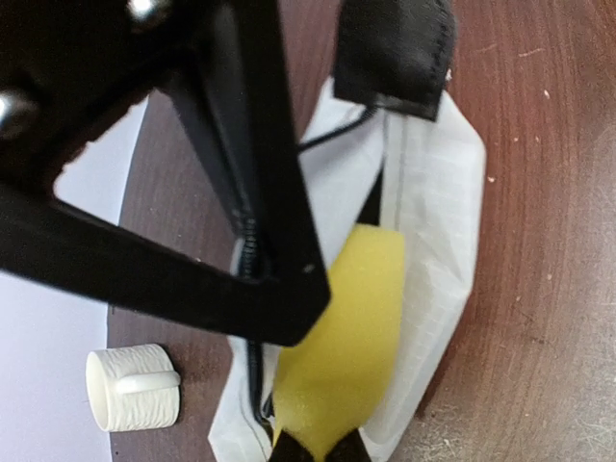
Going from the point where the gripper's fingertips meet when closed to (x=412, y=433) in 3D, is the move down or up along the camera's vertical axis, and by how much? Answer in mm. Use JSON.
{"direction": "down", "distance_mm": 61}

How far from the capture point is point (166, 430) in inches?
12.81

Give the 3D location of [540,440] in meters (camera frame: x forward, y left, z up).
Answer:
(0.120, -0.118, -0.105)

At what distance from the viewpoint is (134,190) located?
1.498ft

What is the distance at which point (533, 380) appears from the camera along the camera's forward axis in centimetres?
13.0

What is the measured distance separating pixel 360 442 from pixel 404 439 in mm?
130

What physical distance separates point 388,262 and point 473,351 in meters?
0.103

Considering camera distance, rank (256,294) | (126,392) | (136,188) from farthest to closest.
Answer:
(136,188) → (126,392) → (256,294)

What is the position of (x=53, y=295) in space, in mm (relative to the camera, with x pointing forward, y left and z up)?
(423, 449, -93)

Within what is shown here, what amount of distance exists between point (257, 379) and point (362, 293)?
0.037m

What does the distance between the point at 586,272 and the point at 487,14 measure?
17.7cm

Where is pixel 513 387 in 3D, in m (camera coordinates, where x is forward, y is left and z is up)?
(0.136, -0.103, -0.076)

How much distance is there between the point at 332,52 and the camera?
24.3cm

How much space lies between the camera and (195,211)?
0.327m

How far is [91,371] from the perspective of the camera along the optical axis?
29.3cm

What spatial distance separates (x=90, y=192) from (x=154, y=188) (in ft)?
0.578

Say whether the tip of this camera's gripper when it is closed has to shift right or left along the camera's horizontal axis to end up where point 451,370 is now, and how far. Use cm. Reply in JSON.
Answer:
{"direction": "right", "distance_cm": 7.4}

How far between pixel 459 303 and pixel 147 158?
48.3 centimetres

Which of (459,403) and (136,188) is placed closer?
(459,403)

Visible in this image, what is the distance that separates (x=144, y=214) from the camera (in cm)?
41.5

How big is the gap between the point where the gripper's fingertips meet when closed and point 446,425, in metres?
0.107

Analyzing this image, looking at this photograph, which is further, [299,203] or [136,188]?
[136,188]

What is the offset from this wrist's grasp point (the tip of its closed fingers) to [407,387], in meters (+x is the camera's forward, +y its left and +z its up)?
(0.010, -0.031, 0.001)

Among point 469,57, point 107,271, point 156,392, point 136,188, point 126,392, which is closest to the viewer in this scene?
point 107,271

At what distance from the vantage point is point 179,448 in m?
0.305

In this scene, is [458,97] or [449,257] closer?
[449,257]

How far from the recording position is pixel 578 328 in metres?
0.121
